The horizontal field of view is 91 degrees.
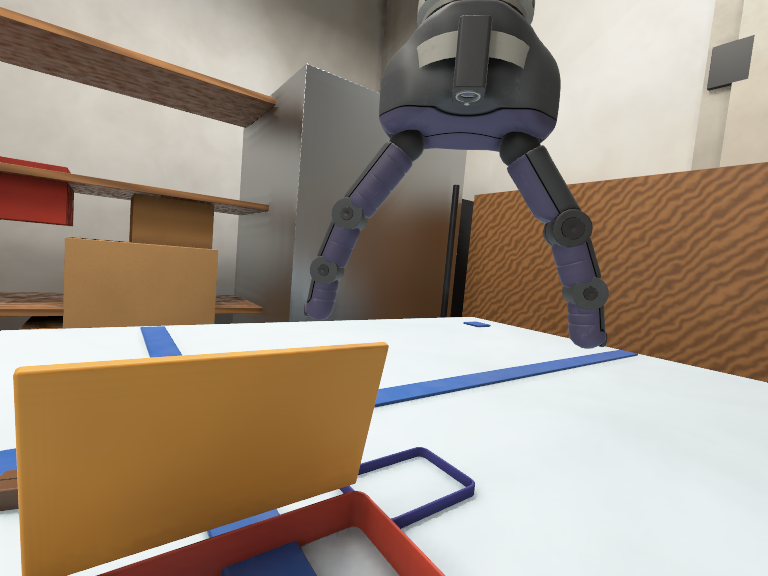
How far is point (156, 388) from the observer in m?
0.185

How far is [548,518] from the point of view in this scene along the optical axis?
0.322 m

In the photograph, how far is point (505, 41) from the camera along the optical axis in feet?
0.556

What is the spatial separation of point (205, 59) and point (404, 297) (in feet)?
7.803

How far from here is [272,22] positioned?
9.915ft

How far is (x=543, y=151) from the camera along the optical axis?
0.621 feet

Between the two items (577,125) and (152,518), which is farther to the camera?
(577,125)

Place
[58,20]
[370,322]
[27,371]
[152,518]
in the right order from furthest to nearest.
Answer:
[58,20] → [370,322] → [152,518] → [27,371]

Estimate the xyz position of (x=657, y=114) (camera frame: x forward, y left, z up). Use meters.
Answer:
(1.790, -1.302, 0.826)

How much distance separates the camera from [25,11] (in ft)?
7.248

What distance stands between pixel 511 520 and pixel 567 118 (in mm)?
2362

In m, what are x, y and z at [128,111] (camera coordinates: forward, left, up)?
(2.544, 1.729, 1.194)

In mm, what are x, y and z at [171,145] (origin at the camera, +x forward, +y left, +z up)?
(2711, 1532, 1027)

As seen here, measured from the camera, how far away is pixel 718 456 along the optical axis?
46.9cm

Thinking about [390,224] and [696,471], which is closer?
[696,471]

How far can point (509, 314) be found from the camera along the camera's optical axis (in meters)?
2.014

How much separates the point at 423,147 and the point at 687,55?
2241 mm

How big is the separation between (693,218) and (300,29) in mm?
3194

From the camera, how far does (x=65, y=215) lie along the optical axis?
4.801 ft

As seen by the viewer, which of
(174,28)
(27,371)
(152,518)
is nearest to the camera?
(27,371)

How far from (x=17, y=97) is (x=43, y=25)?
4.347 ft

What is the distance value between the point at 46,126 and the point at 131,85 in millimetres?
1055
